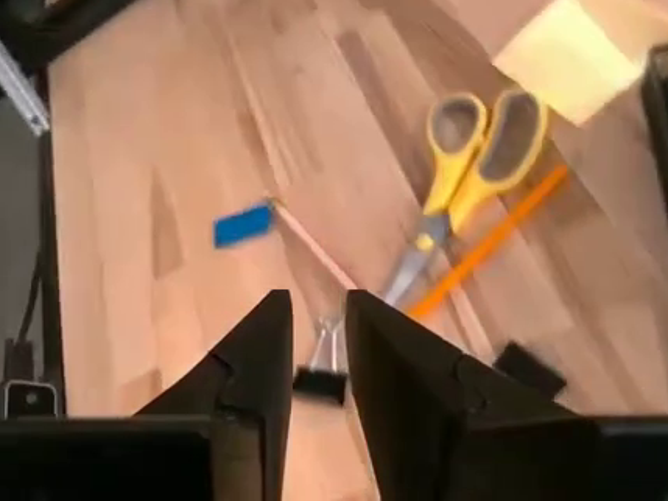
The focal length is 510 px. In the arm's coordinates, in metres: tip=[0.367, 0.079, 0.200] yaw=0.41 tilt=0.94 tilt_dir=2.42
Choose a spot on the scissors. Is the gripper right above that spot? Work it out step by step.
Scissors: at (488, 148)
Going straight down, the gripper lands at: (487, 406)
Error right in the picture ~ 0.027 m
Error up in the picture ~ 0.150 m
Picture right, in the arm's axes = (cos(yaw), sin(yaw)) = (cos(0.41), sin(0.41)) = (0.917, 0.399)
Picture up, in the arm's axes = (-sin(yaw), cos(yaw)) = (-0.399, 0.917)
Move = error right * picture right + error up * picture up = 0.027 * (0.917, 0.399) + 0.150 * (-0.399, 0.917) = (-0.035, 0.148) m
New position = tip + move = (0.367, 0.079) + (-0.035, 0.148) = (0.332, 0.227) m
Distance to move = sqrt((-0.035)**2 + 0.148**2) = 0.152 m
Lined up (within 0.02 m)? 0.152 >= 0.02, so no
